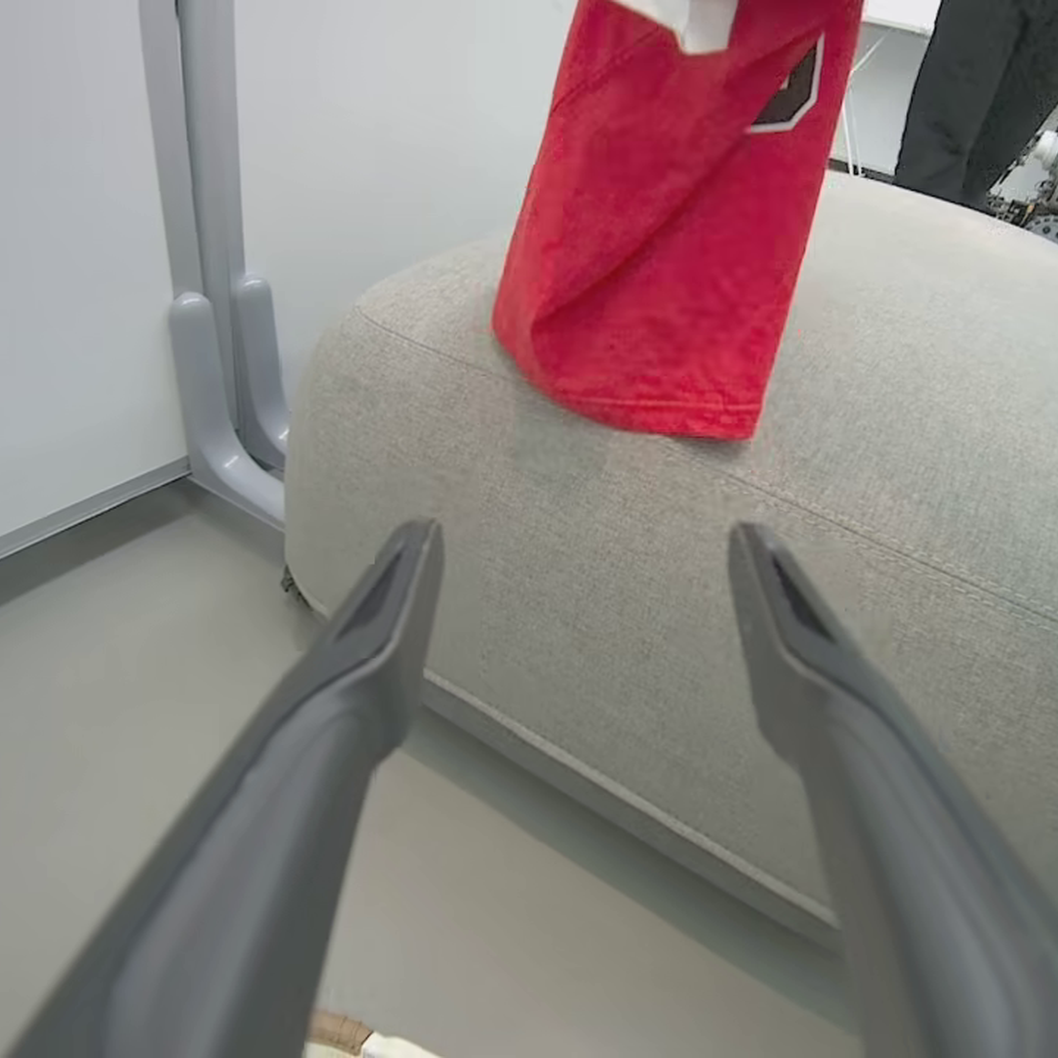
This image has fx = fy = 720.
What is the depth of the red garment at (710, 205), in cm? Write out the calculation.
Real size: about 13.2 cm
Edge pixels: (537, 158), (809, 233)
Apparent size = sqrt((809 - 537)^2 + (233 - 158)^2) = 282 px
Distance = focal length * real size / apparent size = 720 * 13.2 / 282 = 33.7 cm
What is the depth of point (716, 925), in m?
0.494
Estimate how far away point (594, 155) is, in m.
0.322
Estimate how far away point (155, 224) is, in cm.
56.6
